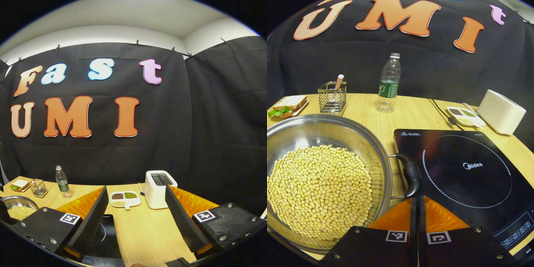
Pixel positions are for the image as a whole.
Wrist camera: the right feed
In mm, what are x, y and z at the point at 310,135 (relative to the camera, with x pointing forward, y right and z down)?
(246, -204, 3)

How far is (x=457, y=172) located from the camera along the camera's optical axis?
0.651ft

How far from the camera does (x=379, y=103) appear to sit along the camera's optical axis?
16.95 inches

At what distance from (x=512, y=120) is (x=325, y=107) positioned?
0.69 m

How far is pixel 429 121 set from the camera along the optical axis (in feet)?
1.44

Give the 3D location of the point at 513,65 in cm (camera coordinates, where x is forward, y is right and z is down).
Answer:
(56.1, 80.5, -59.8)

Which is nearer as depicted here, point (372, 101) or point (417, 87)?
point (372, 101)

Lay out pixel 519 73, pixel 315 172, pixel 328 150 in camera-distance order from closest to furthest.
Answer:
pixel 315 172
pixel 328 150
pixel 519 73

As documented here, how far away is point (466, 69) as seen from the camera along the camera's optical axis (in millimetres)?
622

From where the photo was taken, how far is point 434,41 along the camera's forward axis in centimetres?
50.0

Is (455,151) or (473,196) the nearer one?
(473,196)

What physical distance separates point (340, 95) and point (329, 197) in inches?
12.20

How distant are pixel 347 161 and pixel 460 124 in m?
0.40

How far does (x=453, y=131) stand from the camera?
1.014 feet

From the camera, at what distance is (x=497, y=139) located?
1.328 ft

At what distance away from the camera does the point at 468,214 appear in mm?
132

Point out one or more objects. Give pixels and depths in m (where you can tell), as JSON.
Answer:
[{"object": "sandwich plate", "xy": [288, 105]}, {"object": "black induction cooktop", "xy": [468, 171], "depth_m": 0.202}, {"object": "small divided dish", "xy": [465, 116], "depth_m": 0.481}, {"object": "water bottle", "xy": [389, 84]}, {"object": "steel pot", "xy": [278, 150]}, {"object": "white toaster", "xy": [502, 111], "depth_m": 0.411}]

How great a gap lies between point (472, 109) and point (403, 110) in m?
0.40
